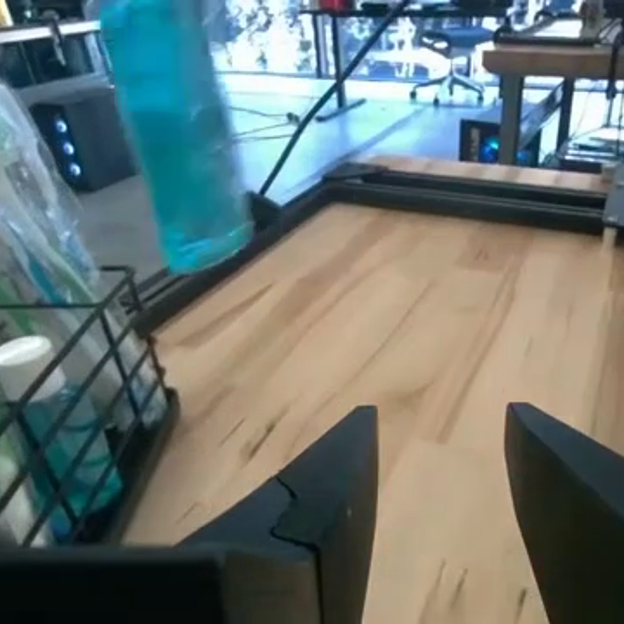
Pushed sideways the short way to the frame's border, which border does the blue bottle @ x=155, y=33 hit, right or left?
Left.
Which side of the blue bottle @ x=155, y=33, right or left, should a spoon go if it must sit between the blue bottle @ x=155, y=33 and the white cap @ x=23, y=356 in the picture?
Left.
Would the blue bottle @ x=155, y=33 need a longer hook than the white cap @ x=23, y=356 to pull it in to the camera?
No.
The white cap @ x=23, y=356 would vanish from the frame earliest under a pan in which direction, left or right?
Right.
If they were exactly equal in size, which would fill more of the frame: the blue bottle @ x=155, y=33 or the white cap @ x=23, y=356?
The blue bottle.
